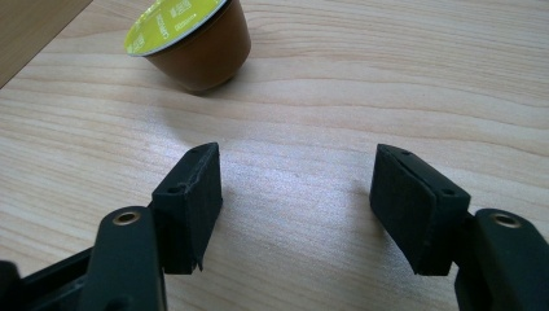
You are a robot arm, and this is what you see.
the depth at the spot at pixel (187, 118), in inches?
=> 4.9 inches
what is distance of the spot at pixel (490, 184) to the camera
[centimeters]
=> 11.1 centimeters
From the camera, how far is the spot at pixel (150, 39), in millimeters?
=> 101 millimeters
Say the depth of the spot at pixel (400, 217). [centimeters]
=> 7.5 centimeters
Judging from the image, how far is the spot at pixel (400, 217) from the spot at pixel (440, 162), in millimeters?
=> 56 millimeters
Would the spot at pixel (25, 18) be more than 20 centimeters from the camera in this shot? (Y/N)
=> N
